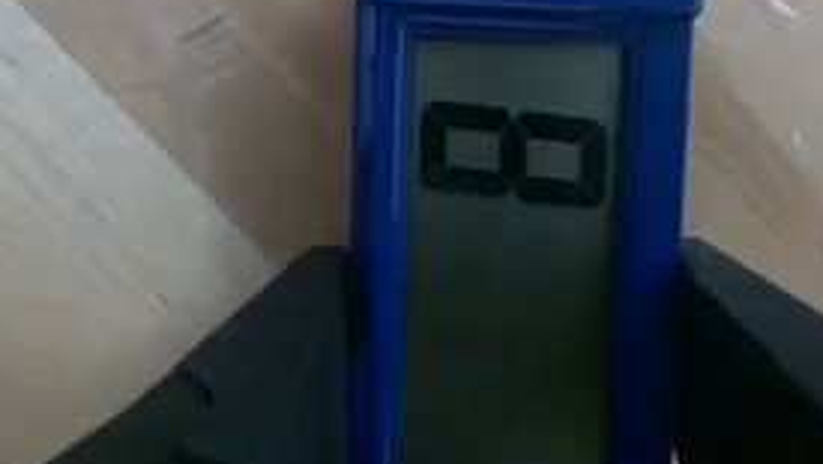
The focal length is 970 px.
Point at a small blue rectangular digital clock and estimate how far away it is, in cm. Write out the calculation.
Location: (522, 64)
Opposite edges: (357, 263), (677, 274)
Size in the image = √((677 - 357)² + (274 - 263)²) = 320 px
Physical size ≈ 3.1 cm
Distance = focal length × physical size / size in the image = 970 × 3.1 / 320 = 9.4 cm
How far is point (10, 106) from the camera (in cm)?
10.1
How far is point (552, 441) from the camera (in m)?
0.09
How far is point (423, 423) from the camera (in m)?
0.10
